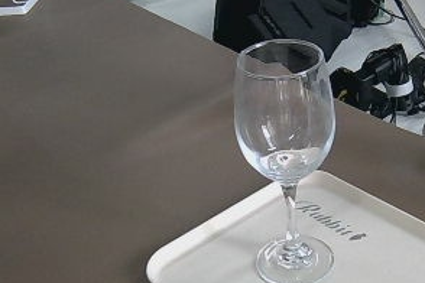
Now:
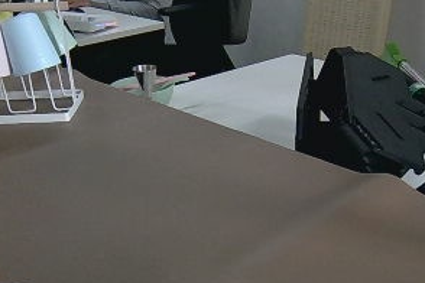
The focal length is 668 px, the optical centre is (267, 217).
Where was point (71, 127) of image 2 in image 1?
[26, 20]
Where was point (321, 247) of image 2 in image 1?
[189, 133]
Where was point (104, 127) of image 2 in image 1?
[53, 20]
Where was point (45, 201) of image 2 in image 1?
out of view
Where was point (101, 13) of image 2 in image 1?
out of view
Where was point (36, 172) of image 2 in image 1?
out of view
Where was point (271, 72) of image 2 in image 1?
out of view
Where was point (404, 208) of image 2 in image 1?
hidden
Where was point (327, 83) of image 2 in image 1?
out of view
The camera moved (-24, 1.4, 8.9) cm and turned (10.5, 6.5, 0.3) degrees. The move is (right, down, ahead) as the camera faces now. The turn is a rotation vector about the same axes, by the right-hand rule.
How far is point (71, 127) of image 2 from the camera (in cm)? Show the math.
Same point in image 1: (26, 20)
Lens distortion: small
Corrected for the turn = (26, 20) rotated by (-10.5, -6.5, -0.3) degrees = (-54, 143)
Shift in x = -54 - 71 = -125 px
Pixels from centre = -54 - 267 = -321 px
Depth = (focal length · move right - pixels from centre · move ahead) / shift = (668 · (-24) - (-321) · 8.9) / (-125) = (-16032 - (-2856.9)) / (-125) = -13175.1 / (-125) = 105.4 cm
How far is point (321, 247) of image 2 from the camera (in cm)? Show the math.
Same point in image 1: (189, 133)
Lens distortion: small
Corrected for the turn = (189, 133) rotated by (-10.5, -6.5, -0.3) degrees = (111, 256)
Shift in x = 111 - 321 = -210 px
Pixels from centre = 111 - 267 = -156 px
Depth = (focal length · move right - pixels from centre · move ahead) / shift = (668 · (-24) - (-156) · 8.9) / (-210) = (-16032 - (-1388.4)) / (-210) = -14643.6 / (-210) = 69.7 cm
